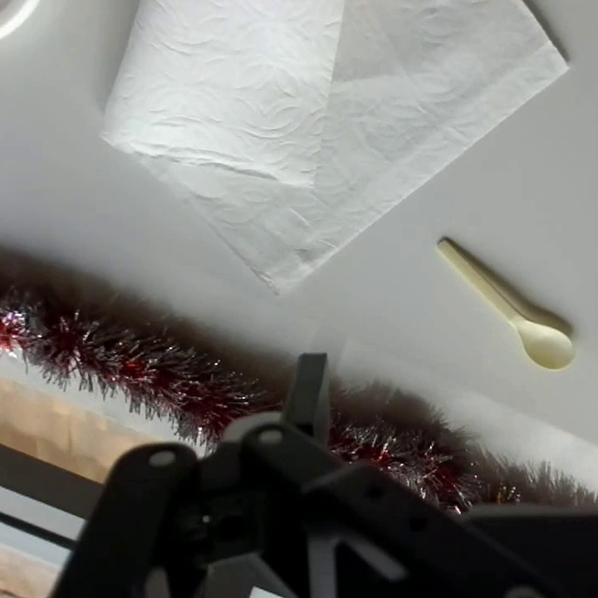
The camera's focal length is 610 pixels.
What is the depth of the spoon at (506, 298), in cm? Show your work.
True size ≈ 14.5 cm
Edges: (446, 238), (570, 362)
Size in the image = √((570 - 446)² + (362 - 238)²) = 175 px
Distance = focal length × true size / size in the image = 610 × 14.5 / 175 = 50.5 cm
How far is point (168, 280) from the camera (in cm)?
53.2
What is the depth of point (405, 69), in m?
0.401
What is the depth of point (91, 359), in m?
0.561
